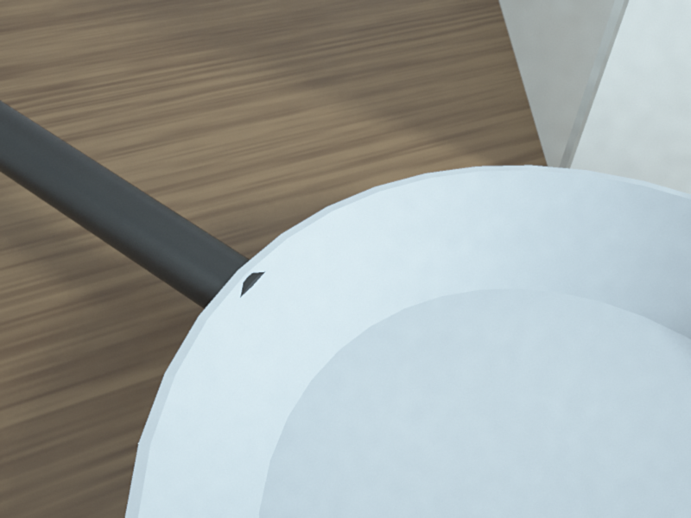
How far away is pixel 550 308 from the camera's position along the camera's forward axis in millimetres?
243

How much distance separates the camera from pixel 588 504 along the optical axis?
0.189 metres

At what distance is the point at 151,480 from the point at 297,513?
5.2 centimetres

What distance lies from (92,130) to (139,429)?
7.19 inches

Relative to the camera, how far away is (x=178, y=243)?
0.201 metres

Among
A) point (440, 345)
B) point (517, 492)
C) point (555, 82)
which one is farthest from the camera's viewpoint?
point (555, 82)

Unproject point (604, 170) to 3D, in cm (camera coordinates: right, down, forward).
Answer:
(12.1, -4.1, 29.0)

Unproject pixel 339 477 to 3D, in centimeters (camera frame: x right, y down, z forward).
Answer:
(-0.2, 6.8, 19.3)

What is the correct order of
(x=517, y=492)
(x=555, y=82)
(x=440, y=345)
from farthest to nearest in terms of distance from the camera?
(x=555, y=82) > (x=440, y=345) > (x=517, y=492)

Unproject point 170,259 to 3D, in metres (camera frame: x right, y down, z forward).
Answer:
(-0.056, 0.000, 0.200)

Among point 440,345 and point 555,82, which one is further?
point 555,82

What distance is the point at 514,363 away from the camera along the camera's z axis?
0.737 ft

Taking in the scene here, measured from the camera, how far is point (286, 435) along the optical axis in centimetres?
20.3

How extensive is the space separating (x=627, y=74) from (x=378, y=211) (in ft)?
0.399

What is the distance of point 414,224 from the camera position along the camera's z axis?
9.22 inches

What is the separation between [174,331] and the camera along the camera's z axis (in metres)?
0.236

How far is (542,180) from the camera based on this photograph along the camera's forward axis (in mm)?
237

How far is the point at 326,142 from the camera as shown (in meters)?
0.323

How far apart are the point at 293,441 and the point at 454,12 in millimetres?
340

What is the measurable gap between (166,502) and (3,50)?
34.0cm

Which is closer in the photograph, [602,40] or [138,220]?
[138,220]
